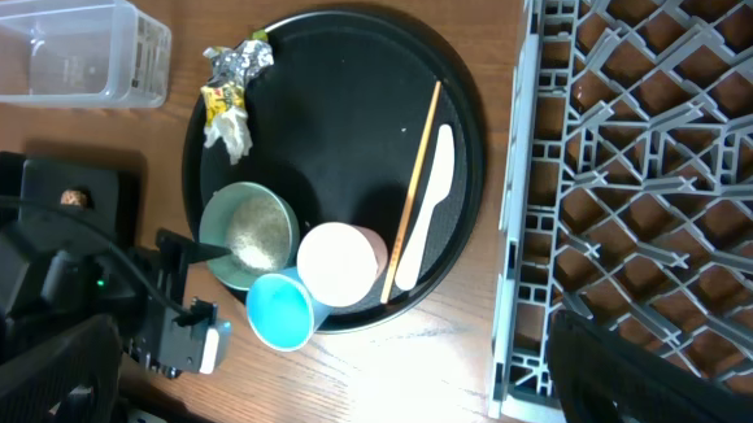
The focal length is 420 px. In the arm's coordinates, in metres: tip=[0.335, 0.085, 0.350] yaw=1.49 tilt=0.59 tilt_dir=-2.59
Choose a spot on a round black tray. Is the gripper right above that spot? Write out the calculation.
Round black tray: pixel (339, 99)
Going straight down, the gripper lands at: (462, 243)
Gap right in the image: about -0.135 m
Gap up in the image: about 0.158 m
Image right, in the arm's axes = (cos(yaw), sin(yaw)) = (cos(1.49), sin(1.49)) = (0.081, 0.997)
Image up, in the arm's axes = (-sin(yaw), cos(yaw)) = (-0.997, 0.081)
Move = gap right * image right + gap up * image up = -0.135 * (0.081, 0.997) + 0.158 * (-0.997, 0.081) = (-0.168, -0.122) m
Goal = tip + move = (0.335, 0.085) + (-0.168, -0.122) = (0.167, -0.037) m
Distance to move = sqrt((-0.168)^2 + (-0.122)^2) = 0.208 m
Lined up (within 0.02 m)? 0.208 >= 0.02, so no
